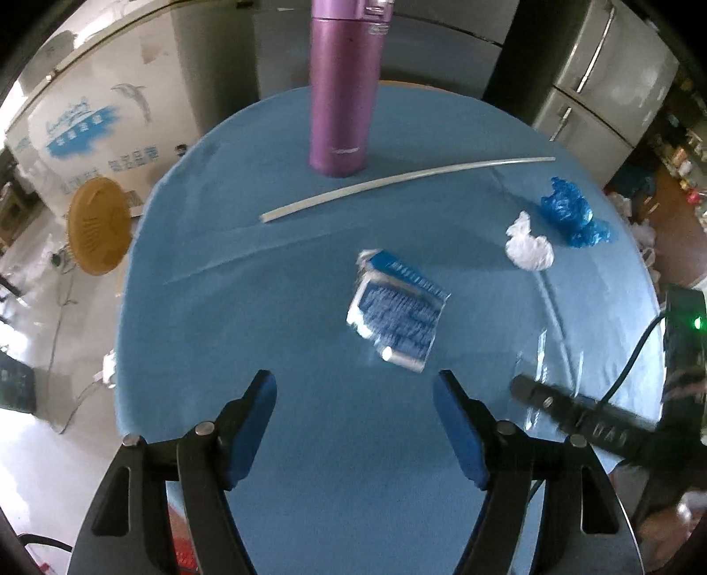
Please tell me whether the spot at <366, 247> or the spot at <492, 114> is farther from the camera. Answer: The spot at <492, 114>.
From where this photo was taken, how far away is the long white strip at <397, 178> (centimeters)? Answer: Roughly 27.8 cm.
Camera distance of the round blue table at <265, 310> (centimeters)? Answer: Roughly 20.1 cm.
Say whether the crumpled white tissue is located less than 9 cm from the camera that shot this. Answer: Nope.
